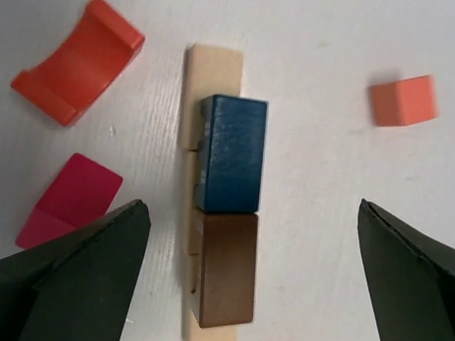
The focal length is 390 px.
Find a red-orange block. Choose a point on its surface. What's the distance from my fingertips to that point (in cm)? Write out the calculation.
Where the fingertips would meet: pixel (252, 209), depth: about 14.9 cm
Red-orange block: pixel (402, 103), depth: about 25.4 cm
Forward = object depth - fingertip depth = 25.4 - 14.9 = 10.5 cm
Right of the fingertips: about 9.4 cm
Down from the fingertips: about -5.8 cm
Total distance = sqrt(forward^2 + right^2 + down^2) = sqrt(10.5^2 + 9.4^2 + (-5.8)^2) = 15.2 cm
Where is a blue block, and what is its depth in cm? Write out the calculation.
Position in the image: (232, 145)
Edge pixels: (227, 212), (235, 96)
Apparent size = sqrt((235 - 227)^2 + (212 - 96)^2) = 116 px
Actual size: about 5.9 cm
Distance from the camera = focal length * actual size / apparent size = 390 * 5.9 / 116 = 19.8 cm
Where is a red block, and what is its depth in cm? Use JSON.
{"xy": [82, 192], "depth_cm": 19.9}
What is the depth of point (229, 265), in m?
0.203
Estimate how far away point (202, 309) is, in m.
0.200
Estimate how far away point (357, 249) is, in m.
0.285
